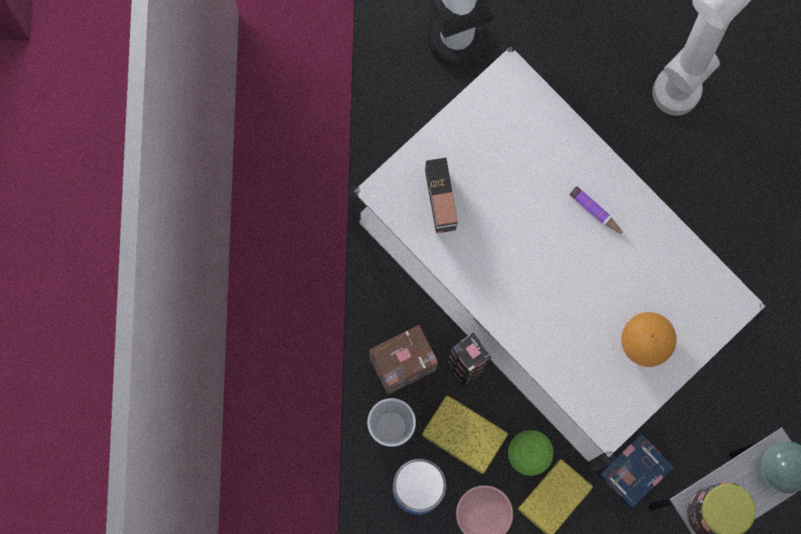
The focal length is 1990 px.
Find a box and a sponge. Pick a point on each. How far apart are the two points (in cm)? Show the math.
Box: at (440, 195), depth ≈ 267.7 cm
Sponge: at (555, 497), depth ≈ 285.6 cm
Offset across the image ≈ 45.8 cm
Depth offset = 285.6 - 267.7 = 17.9 cm
Distance = √(offset across the image² + depth offset²) = √(45.8² + 17.9²) = 49.2 cm
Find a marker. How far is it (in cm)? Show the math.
Position in the image: (595, 209)
Edge pixels: (573, 190), (626, 236)
Apparent size = √((626 - 573)² + (236 - 190)²) = 70 px
Actual size ≈ 9.6 cm
Distance from the camera = focal length × actual size / apparent size = 1990 × 9.6 / 70 = 272.9 cm
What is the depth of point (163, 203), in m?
2.687
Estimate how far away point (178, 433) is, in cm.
297.4
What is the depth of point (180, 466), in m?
3.026
